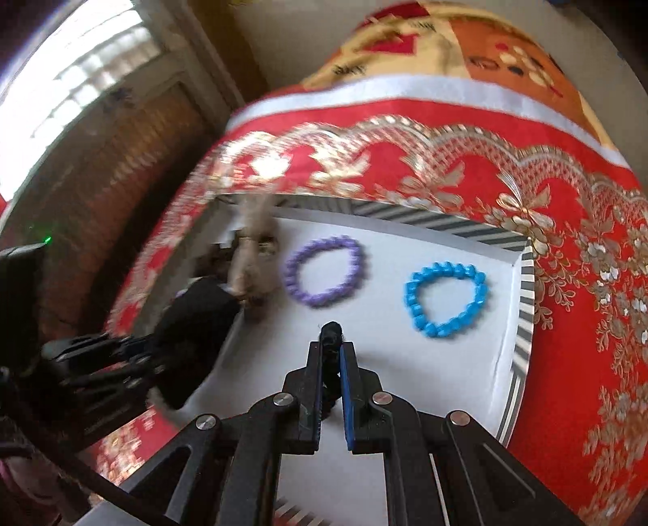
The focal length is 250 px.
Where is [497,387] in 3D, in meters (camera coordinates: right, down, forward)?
(0.112, 0.066, 0.126)

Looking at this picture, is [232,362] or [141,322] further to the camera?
[141,322]

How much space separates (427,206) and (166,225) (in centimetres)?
40.1

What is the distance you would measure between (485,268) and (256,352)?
0.198 m

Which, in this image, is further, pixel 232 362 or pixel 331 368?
pixel 232 362

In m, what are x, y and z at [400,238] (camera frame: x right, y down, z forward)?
(0.064, -0.042, 0.206)

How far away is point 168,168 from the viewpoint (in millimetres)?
464

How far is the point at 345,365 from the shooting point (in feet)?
0.312

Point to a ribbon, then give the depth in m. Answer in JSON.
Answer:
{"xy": [252, 258], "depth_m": 0.205}

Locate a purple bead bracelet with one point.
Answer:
(324,271)

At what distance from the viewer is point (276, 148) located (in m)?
0.312

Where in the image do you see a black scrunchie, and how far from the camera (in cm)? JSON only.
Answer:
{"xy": [331, 334], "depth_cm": 12.3}

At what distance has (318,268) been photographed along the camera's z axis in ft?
0.708

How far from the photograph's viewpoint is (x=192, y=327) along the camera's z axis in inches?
6.51

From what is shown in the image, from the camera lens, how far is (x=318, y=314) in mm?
196

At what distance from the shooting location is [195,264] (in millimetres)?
240

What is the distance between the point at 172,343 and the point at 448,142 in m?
0.327

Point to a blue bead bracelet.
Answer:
(445, 299)

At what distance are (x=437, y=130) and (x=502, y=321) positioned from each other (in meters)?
0.215

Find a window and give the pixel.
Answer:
(82, 102)

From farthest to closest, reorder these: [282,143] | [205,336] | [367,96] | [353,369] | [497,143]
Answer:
[282,143] → [367,96] → [497,143] → [205,336] → [353,369]

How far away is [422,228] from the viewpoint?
18.6cm
